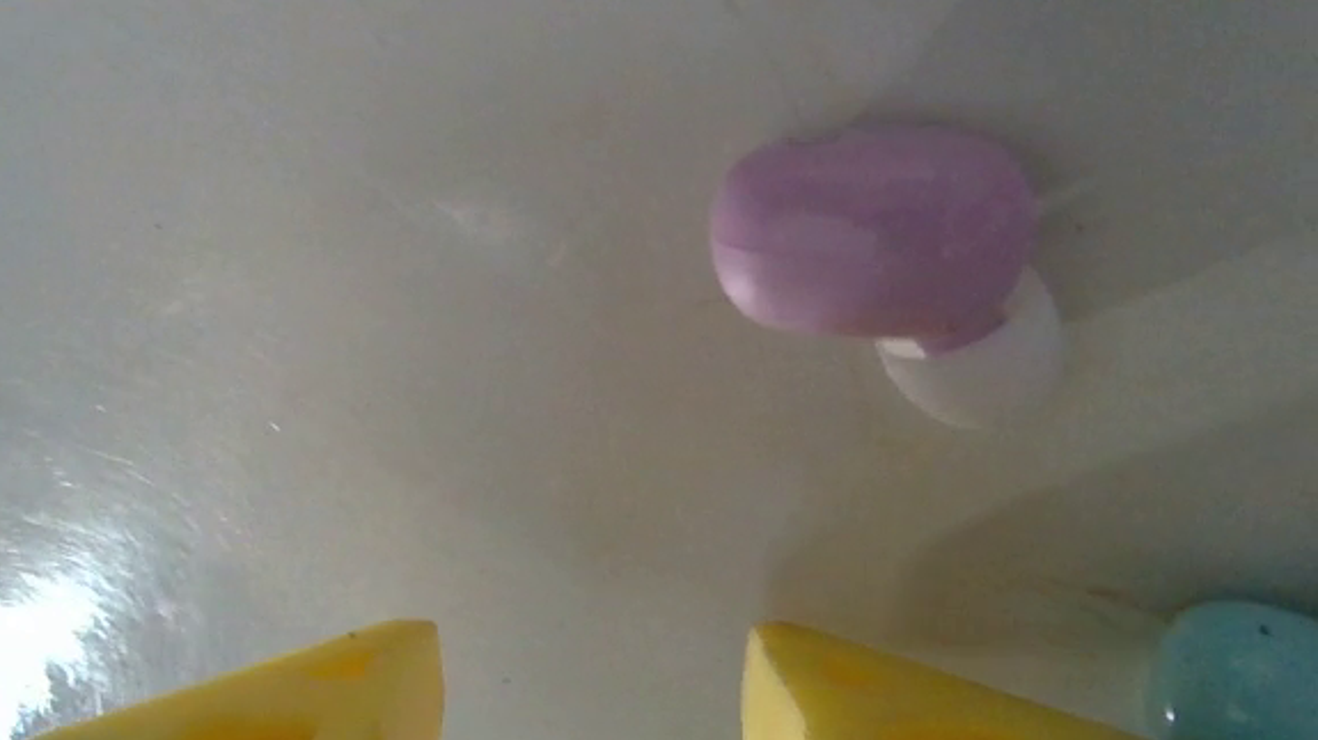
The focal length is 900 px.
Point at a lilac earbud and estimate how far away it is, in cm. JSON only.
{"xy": [888, 237], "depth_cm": 5.9}
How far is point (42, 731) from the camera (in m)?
0.185
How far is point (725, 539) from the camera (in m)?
0.090
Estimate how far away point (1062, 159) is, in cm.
6.3
